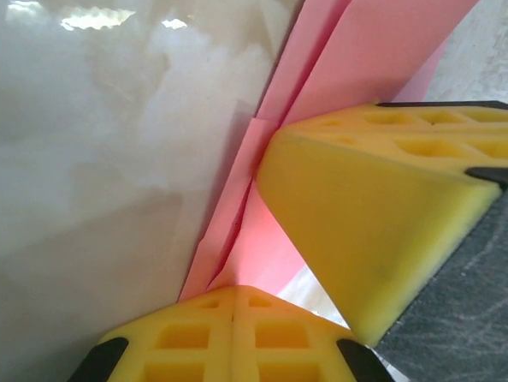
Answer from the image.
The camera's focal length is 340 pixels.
The end-effector-frame vertical offset from the gripper line to the thin pink-red paper sheet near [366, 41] comes out to 6.6 cm up.
Along where the gripper points, the separation between its tips and the thin pink-red paper sheet is 2.5 cm.
I need to move sideways to line up with the thin pink-red paper sheet, and the move is 3.5 cm to the right.
